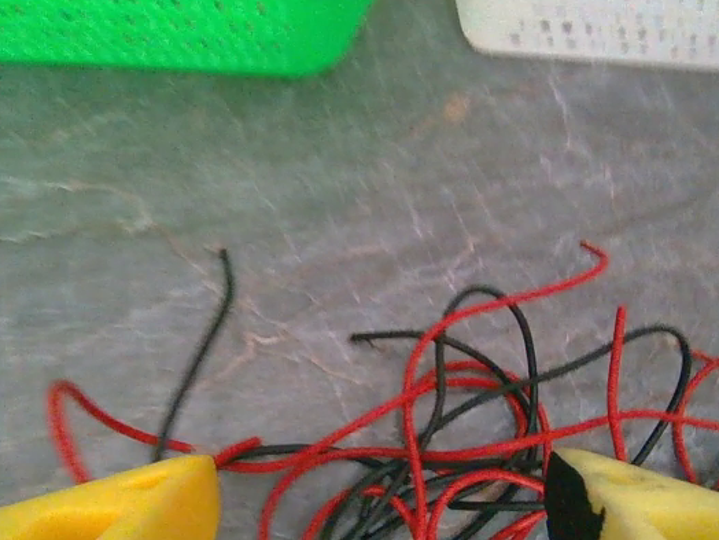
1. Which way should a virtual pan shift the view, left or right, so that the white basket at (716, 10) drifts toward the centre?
right
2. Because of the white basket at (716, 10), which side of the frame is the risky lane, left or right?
right
